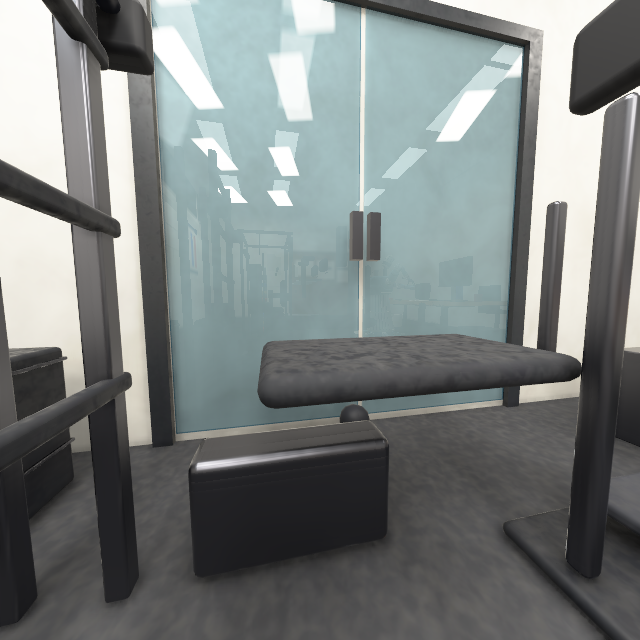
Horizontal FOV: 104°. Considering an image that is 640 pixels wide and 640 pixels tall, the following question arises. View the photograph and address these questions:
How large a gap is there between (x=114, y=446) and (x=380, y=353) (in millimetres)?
734

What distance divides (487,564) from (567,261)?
2085mm

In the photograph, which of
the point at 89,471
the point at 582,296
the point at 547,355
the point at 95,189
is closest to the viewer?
the point at 95,189

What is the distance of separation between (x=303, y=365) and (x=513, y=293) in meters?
1.807

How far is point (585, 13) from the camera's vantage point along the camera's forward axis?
5.532 feet

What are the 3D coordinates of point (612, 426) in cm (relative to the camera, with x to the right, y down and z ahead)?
(72.1, 26.2, 60.9)

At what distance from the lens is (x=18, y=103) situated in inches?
44.28

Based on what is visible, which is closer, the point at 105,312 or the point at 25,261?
the point at 105,312

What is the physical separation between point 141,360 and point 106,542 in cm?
87.0

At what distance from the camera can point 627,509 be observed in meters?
0.727

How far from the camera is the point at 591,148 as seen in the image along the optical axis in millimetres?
1792

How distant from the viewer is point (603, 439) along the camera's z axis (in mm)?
610

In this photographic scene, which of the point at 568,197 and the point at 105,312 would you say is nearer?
the point at 105,312

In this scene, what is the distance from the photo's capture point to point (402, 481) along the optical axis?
107.3 centimetres

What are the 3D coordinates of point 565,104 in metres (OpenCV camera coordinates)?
(1.704, -1.496, 1.716)

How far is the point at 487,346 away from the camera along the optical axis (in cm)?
82.7

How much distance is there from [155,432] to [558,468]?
6.554ft

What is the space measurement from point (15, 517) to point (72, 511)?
0.443 meters

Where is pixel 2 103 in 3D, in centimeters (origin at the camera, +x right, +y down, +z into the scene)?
(-143.0, -97.5, 111.3)

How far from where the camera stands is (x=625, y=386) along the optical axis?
4.426ft

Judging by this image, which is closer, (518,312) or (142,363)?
(142,363)

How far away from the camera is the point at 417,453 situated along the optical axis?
126.5 cm

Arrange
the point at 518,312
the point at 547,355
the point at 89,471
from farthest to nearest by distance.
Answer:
the point at 518,312
the point at 89,471
the point at 547,355
